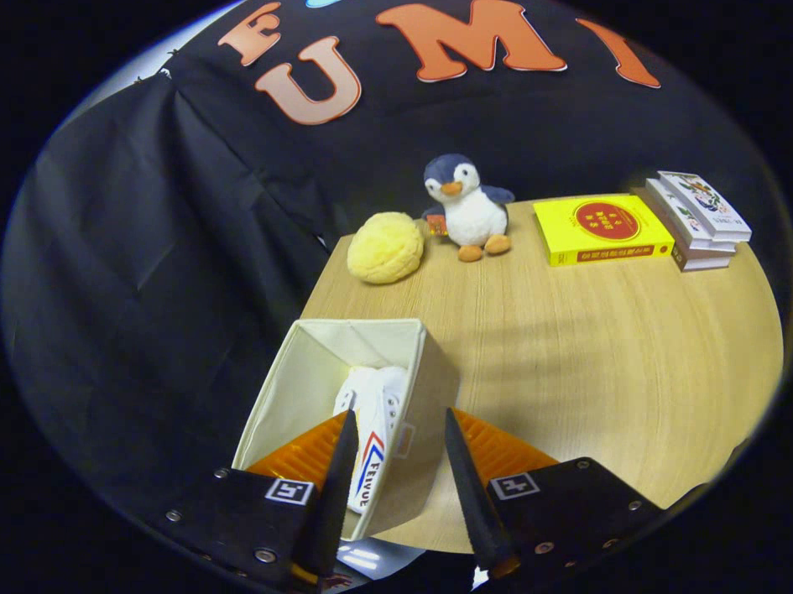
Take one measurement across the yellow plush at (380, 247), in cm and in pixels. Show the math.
Physical size ~ 14.7 cm
Edges: (349, 247), (423, 247)
Size in the image = 423 - 349 = 74 px
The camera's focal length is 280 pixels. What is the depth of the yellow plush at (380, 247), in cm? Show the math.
Depth = focal length * physical size / size in the image = 280 * 14.7 / 74 = 55.6 cm
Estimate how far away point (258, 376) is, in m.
0.915
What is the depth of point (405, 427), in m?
0.210
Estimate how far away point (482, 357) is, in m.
0.387
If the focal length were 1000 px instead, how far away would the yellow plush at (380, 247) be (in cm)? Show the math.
Depth = focal length * physical size / size in the image = 1000 * 14.7 / 74 = 198.6 cm
